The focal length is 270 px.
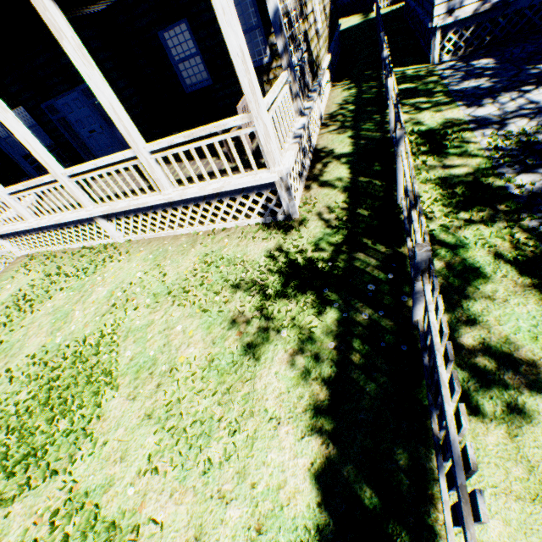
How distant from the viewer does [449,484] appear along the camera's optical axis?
1.95 meters

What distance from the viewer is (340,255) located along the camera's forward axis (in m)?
4.46

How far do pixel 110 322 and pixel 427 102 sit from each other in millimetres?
9300

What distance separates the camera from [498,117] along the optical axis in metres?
5.65

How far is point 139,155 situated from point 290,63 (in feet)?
11.9

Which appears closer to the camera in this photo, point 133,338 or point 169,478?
point 169,478

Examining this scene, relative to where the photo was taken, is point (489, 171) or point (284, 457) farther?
point (489, 171)

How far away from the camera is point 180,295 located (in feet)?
16.5

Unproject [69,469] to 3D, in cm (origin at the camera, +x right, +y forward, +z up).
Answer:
(-258, 346, -254)

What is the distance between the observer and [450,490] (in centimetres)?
194

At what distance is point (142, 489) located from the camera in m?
3.02

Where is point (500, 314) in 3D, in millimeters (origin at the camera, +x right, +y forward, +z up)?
(2577, 3037, -489)

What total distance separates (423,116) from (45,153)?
8.79 meters

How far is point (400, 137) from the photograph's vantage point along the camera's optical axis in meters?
3.98

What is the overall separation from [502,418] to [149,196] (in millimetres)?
6656

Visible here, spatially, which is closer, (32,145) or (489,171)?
(489,171)

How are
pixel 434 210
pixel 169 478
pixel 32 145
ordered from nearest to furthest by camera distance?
pixel 169 478, pixel 434 210, pixel 32 145

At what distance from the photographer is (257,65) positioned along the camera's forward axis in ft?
25.8

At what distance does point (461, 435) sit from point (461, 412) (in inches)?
8.0

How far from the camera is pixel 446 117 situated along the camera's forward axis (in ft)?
20.8

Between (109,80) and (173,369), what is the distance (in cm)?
885

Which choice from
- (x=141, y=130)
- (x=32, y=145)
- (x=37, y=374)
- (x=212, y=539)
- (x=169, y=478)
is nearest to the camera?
(x=212, y=539)

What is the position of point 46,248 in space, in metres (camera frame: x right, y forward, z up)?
(-7.26, 8.75, 0.72)
